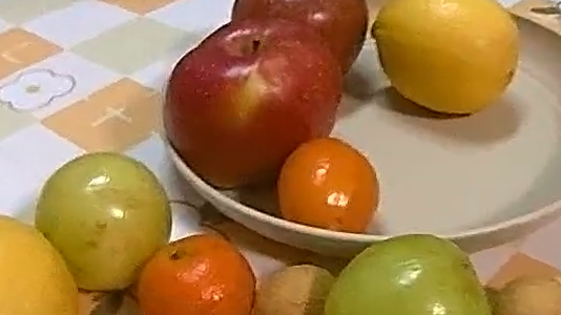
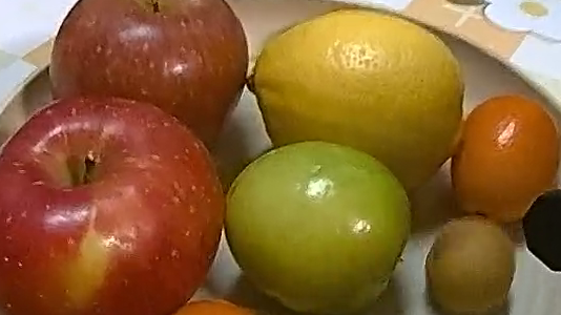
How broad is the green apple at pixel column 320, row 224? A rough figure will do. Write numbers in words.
Five centimetres.
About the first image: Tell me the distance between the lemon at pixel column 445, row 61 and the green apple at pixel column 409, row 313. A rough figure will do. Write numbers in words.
Fourteen centimetres.
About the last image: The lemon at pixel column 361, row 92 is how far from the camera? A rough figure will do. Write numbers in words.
Twenty-two centimetres.
